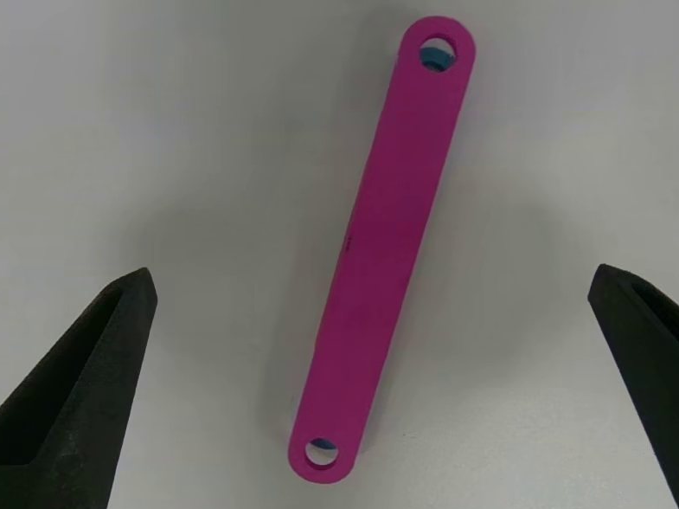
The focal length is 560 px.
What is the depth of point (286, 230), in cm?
16.5
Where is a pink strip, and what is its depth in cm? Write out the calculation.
Pixel: (423, 102)
Edge pixels: (344, 239), (415, 260)
Apparent size = √((415 - 344)² + (260 - 239)²) = 74 px
Actual size ≈ 2.0 cm
Depth = focal length · actual size / apparent size = 560 · 2.0 / 74 = 15.1 cm
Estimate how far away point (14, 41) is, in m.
0.161
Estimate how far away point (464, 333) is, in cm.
16.7
